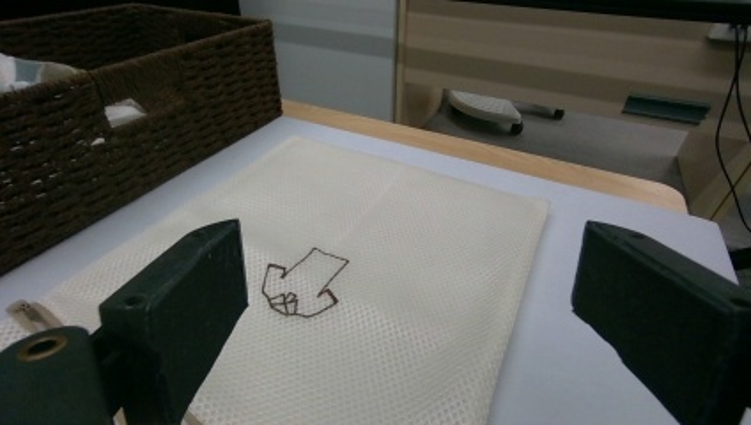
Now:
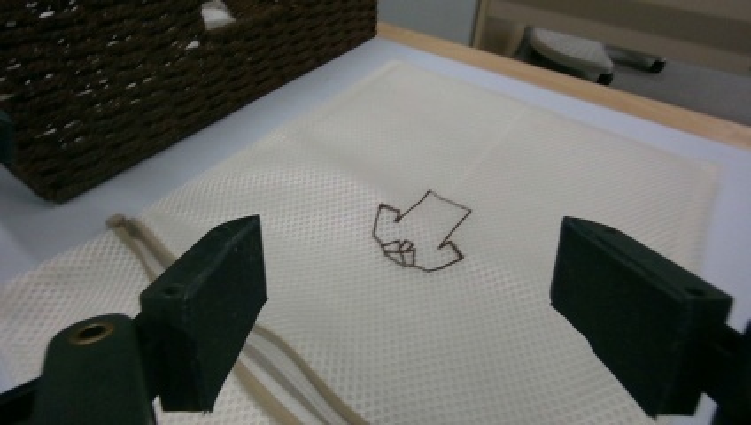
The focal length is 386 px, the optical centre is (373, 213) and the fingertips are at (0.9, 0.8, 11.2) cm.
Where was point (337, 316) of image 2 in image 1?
[222, 365]
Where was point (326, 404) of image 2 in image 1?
out of view
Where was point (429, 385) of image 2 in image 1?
[297, 413]
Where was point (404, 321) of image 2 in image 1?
[282, 362]
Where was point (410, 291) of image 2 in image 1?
[290, 336]
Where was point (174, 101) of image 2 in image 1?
[81, 191]
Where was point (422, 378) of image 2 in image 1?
[292, 408]
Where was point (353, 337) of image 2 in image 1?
[235, 382]
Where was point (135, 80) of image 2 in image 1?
[40, 177]
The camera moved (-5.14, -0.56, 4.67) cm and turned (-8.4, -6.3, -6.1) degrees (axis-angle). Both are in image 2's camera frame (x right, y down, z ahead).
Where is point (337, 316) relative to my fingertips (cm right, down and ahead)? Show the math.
Match in image 1: (222, 365)
Lens distortion: small
Corrected for the turn = (222, 365) rotated by (8.4, 6.3, 6.1) degrees = (263, 285)
Shift in x = 263 - 337 = -74 px
Pixels from centre = 263 - 373 = -110 px
Depth = (focal length * move right - pixels from centre * move ahead) / shift = (386 * (-5.14) - (-110) * 4.67) / (-74) = (-1984.04 - (-513.7)) / (-74) = -1470.34 / (-74) = 19.9 cm
Right of the camera = (x - centre x) * depth / focal length = (337 - 373) * 19.9 / 386 = -1.9 cm
Down from the camera = (y - centre y) * depth / focal length = (316 - 213) * 19.9 / 386 = 5.3 cm
From the fingertips = (right, down, depth) - fingertips = (-1.9, 5.3, 19.9) - (0.9, 0.8, 11.2) = (-2.8, 4.5, 8.7) cm
If I closed now, would that point be between the fingertips? no
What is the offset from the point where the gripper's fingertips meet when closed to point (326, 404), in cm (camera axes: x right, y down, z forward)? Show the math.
Match in image 1: out of view, so can't triangulate
Depth ~ 16.7 cm
Right of the camera = (x - centre x) * depth / focal length = (326 - 373) * 16.7 / 386 = -2.0 cm
Down from the camera = (y - centre y) * depth / focal length = (404 - 213) * 16.7 / 386 = 8.3 cm
From the fingertips = (right, down, depth) - fingertips = (-2.0, 8.3, 16.7) - (0.9, 0.8, 11.2) = (-2.9, 7.5, 5.5) cm
If I closed now, would that point be between the fingertips? no
